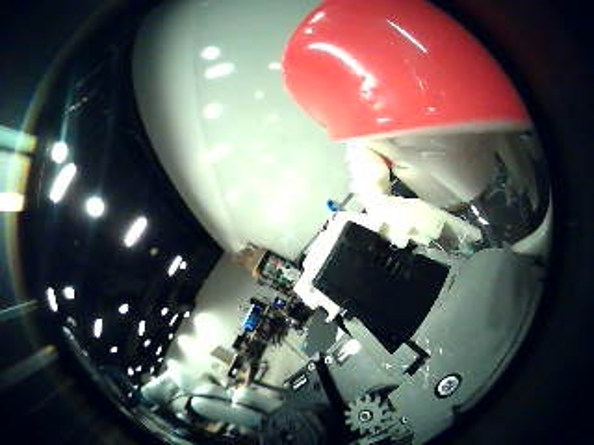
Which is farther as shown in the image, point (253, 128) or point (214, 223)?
point (214, 223)

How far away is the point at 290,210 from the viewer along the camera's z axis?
132.7 centimetres

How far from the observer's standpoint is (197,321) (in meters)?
4.184

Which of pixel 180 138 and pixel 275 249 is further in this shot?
pixel 275 249

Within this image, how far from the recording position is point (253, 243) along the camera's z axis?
2782 mm

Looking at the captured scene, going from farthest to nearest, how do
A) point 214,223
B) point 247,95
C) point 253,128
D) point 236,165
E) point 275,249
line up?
point 214,223
point 275,249
point 236,165
point 253,128
point 247,95

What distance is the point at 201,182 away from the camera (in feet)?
5.723

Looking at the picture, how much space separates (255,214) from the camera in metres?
1.718

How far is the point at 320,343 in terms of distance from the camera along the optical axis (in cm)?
49.6

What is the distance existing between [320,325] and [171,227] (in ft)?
14.570

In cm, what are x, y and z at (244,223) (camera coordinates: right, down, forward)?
(-79.2, 5.4, 212.3)

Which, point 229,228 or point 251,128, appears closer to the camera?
point 251,128

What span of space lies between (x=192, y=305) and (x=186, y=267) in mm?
1915

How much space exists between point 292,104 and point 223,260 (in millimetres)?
6932

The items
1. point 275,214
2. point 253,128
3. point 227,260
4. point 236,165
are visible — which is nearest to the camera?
point 253,128

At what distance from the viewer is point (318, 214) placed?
118.7 cm

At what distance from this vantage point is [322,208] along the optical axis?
3.649 ft

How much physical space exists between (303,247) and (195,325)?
243.40 inches

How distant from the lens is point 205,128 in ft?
3.074

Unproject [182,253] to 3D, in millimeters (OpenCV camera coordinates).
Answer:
(-3732, 1106, 3831)

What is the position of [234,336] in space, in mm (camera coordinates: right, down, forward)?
(-2278, 4433, 4070)

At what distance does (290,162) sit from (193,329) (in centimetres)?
705.1

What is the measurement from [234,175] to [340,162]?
3.316ft
